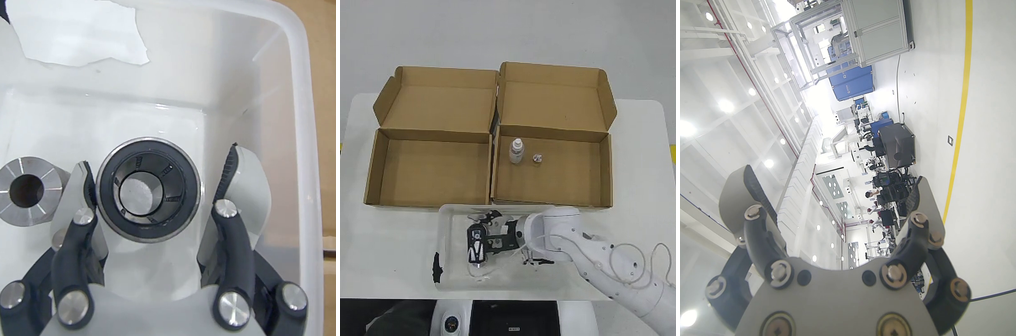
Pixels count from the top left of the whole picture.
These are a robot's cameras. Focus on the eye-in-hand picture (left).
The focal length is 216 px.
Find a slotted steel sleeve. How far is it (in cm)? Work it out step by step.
Position in the image: (23, 189)
Opposite edges: (12, 224), (39, 158)
Size in pixels = sqrt((39 - 12)^2 + (224 - 158)^2) = 71 px
Physical size: about 3.8 cm
Depth = focal length * physical size / size in pixels = 216 * 3.8 / 71 = 11.6 cm
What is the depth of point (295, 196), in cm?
9.0
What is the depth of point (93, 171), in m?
0.171
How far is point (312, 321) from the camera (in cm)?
7.6
